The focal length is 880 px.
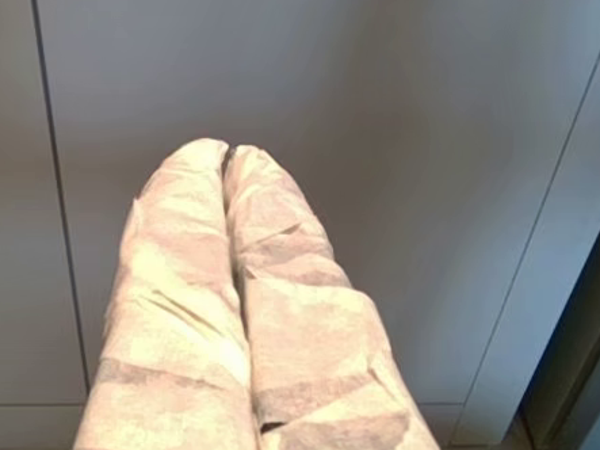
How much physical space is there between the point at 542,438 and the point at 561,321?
0.164 metres

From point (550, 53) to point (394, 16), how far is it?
14.0 centimetres

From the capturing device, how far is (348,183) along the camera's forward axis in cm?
84.1

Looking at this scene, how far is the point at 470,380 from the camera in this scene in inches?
43.25

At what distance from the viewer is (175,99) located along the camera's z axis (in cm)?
74.3

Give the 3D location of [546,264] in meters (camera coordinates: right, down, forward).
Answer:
(0.240, 0.039, 0.964)

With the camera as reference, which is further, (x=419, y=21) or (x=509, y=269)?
(x=509, y=269)

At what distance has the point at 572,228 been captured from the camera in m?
0.928

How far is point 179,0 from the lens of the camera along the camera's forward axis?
2.212ft

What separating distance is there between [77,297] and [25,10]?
1.134 feet

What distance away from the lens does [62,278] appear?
0.883 meters

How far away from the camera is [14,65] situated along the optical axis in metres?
0.692

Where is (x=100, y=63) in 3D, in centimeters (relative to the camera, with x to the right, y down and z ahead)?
(-16.4, -13.2, 70.4)

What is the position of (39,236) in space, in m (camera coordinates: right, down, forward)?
(-0.255, 0.010, 0.836)

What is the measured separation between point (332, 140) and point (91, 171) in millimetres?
215

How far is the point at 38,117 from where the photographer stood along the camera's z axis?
732mm

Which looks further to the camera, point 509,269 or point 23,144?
point 509,269

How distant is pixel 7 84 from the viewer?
70.4 centimetres

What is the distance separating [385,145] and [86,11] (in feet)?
0.958

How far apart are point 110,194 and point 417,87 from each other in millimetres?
285
